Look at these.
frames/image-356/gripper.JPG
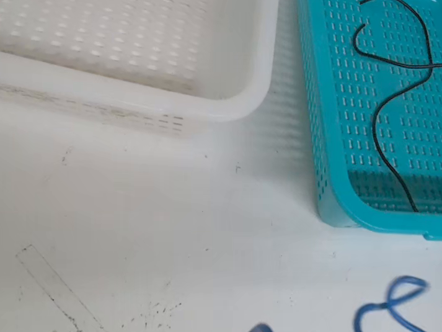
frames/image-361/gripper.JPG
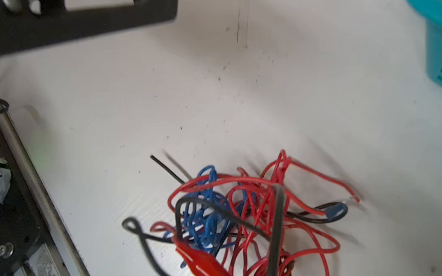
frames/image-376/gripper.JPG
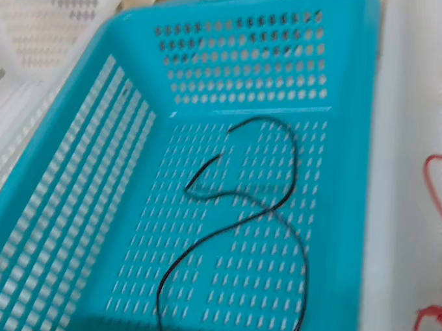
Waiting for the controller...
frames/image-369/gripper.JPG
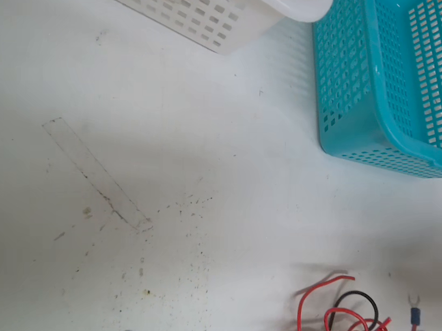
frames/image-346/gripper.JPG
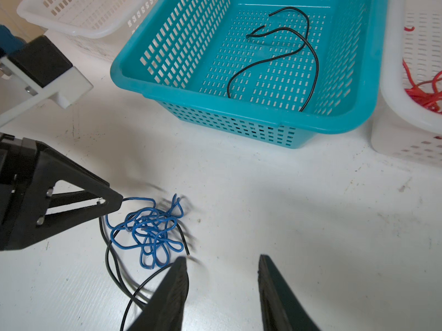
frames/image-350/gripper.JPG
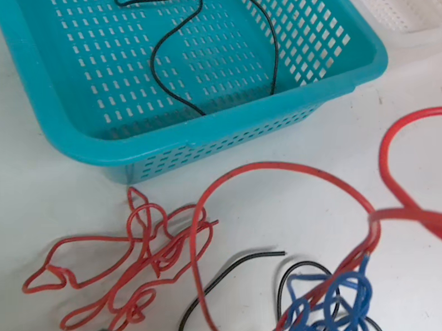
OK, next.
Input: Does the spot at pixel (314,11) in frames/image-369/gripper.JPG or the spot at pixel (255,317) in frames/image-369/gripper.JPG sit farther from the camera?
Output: the spot at pixel (255,317) in frames/image-369/gripper.JPG
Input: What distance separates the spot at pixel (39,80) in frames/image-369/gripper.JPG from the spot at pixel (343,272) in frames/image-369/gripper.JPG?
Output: 283 millimetres
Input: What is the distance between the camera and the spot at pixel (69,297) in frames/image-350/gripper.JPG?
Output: 273 millimetres
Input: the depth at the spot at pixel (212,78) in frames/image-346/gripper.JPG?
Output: 320 millimetres
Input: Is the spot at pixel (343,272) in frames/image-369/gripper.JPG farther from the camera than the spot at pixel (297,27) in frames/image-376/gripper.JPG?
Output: nope
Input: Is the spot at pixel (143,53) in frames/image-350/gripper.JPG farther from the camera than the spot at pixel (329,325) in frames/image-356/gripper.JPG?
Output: yep
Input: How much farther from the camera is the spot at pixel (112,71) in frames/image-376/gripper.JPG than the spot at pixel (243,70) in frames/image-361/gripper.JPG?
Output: 155 millimetres
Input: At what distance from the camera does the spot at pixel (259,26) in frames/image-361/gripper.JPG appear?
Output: 305 millimetres
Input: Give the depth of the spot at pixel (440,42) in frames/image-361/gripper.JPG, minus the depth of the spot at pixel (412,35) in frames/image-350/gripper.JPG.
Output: -149 millimetres
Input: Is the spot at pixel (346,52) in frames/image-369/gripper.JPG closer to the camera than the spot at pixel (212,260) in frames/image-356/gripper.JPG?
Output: yep
